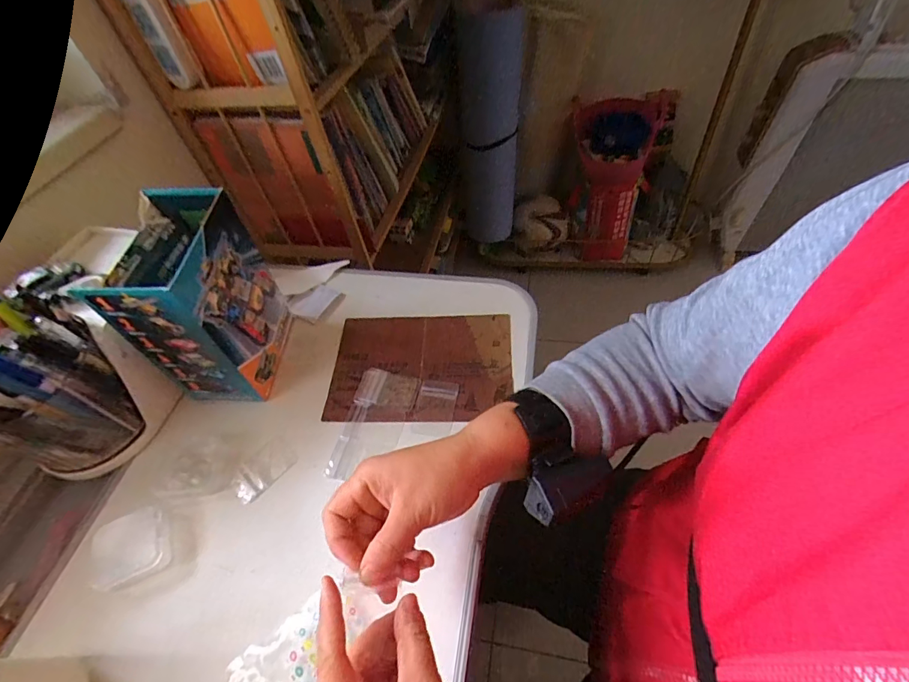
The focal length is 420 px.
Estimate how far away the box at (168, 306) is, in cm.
41.9
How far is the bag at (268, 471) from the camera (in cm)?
40.7
